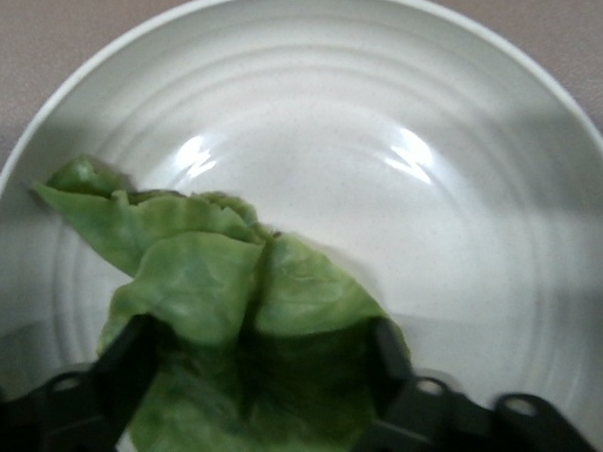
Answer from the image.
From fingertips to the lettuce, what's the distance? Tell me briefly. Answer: The lettuce sits 24 millimetres from the gripper's fingertips.
